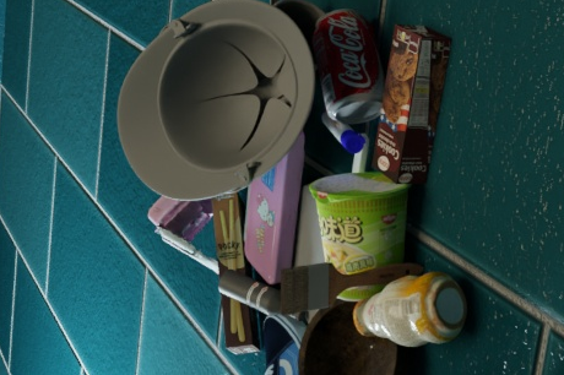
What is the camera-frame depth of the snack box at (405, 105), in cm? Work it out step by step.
Opposite edges: (423, 26), (395, 181)
True size across the view: about 14.8 cm
Size in the image = sqrt((423 - 395)^2 + (181 - 26)^2) = 158 px
Focal length: about 1130 px
Depth = focal length * true size / size in the image = 1130 * 14.8 / 158 = 105.8 cm
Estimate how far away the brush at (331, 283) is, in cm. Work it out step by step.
Opposite edges: (279, 295), (421, 265)
True size across the view: about 13.3 cm
Size in the image = sqrt((421 - 279)^2 + (295 - 265)^2) = 145 px
Depth = focal length * true size / size in the image = 1130 * 13.3 / 145 = 103.6 cm
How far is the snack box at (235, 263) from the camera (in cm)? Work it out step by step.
Opposite edges: (224, 197), (241, 353)
True size across the view: about 19.4 cm
Size in the image = sqrt((241 - 224)^2 + (353 - 197)^2) = 157 px
Depth = focal length * true size / size in the image = 1130 * 19.4 / 157 = 139.6 cm
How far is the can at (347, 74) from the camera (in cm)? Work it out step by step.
Opposite edges: (337, 9), (360, 125)
True size across the view: about 11.8 cm
Size in the image = sqrt((360 - 337)^2 + (125 - 9)^2) = 118 px
Depth = focal length * true size / size in the image = 1130 * 11.8 / 118 = 113.0 cm
